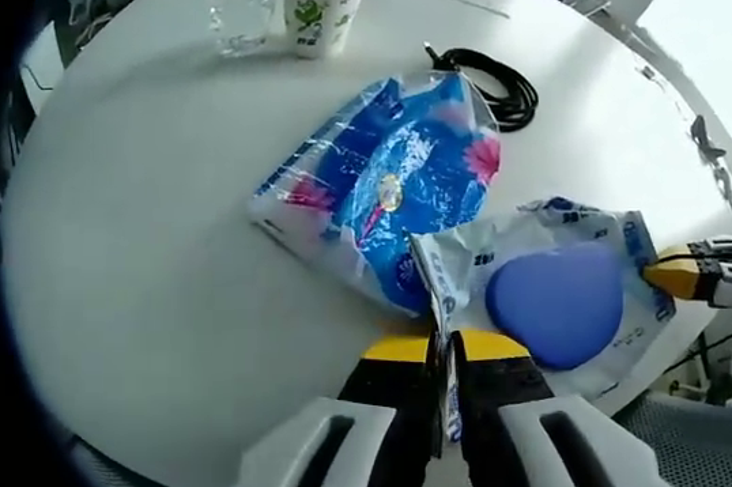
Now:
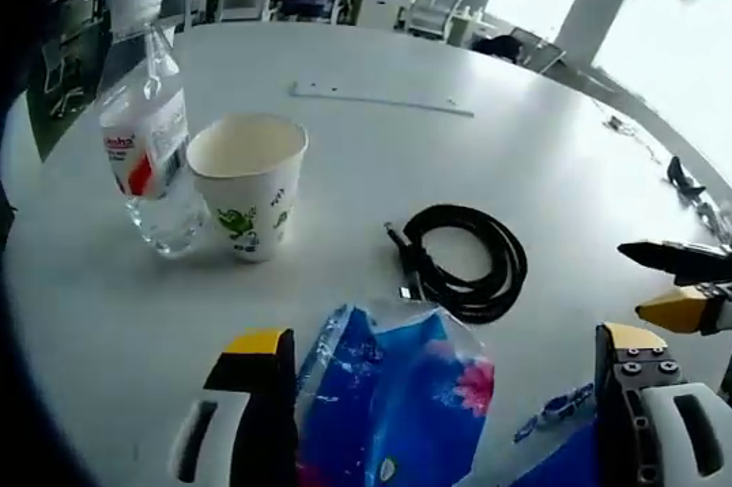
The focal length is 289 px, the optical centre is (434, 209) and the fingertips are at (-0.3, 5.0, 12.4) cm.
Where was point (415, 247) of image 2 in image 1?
[447, 62]
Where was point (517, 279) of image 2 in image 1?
[529, 112]
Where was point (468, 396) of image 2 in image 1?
[474, 163]
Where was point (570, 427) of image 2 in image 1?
[571, 235]
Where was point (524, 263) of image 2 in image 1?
[537, 104]
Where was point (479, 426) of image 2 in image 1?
[480, 193]
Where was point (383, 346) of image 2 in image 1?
[405, 106]
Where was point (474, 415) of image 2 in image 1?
[477, 179]
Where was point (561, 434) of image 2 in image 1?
[561, 237]
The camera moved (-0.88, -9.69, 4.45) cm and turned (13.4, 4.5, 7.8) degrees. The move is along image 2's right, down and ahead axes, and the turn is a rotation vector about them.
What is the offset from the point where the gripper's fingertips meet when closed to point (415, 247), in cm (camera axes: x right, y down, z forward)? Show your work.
Match in image 1: (447, 62)
Lens distortion: too large to triangulate
Estimated depth ~ 20.4 cm
Right of the camera = (x - centre x) * depth / focal length = (415 - 434) * 20.4 / 289 = -1.3 cm
Down from the camera = (y - centre y) * depth / focal length = (247 - 209) * 20.4 / 289 = 2.7 cm
From the fingertips = (right, down, depth) - fingertips = (-1.3, 2.7, 20.4) - (-0.3, 5.0, 12.4) = (-1.0, -2.3, 8.0) cm
Between the fingers? no
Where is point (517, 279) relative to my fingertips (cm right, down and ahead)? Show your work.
Match in image 1: (529, 112)
Lens distortion: too large to triangulate
Estimated depth ~ 22.6 cm
Right of the camera ~ 6.8 cm
Down from the camera ~ 5.8 cm
From the fingertips = (right, down, depth) - fingertips = (6.8, 5.8, 22.6) - (-0.3, 5.0, 12.4) = (7.1, 0.8, 10.2) cm
Between the fingers? no
